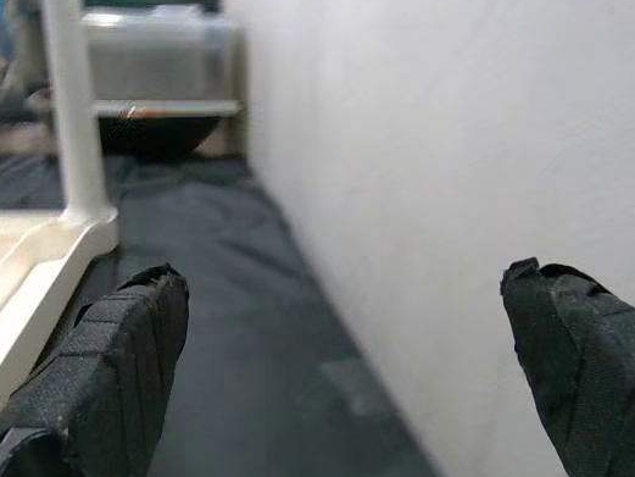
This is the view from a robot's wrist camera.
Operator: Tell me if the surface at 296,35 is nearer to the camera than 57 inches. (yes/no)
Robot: Yes.
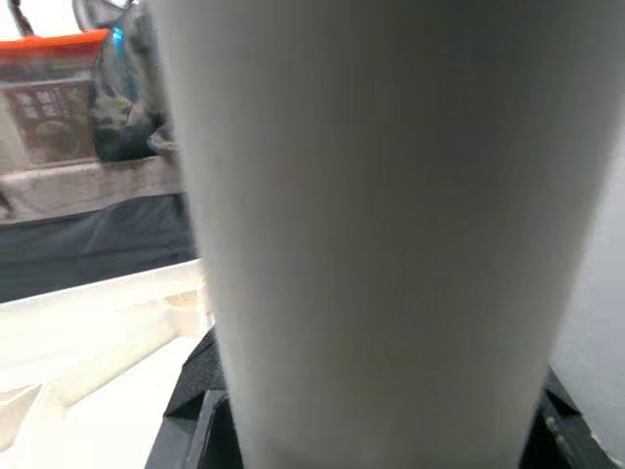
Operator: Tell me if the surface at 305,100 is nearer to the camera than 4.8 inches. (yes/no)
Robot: Yes.
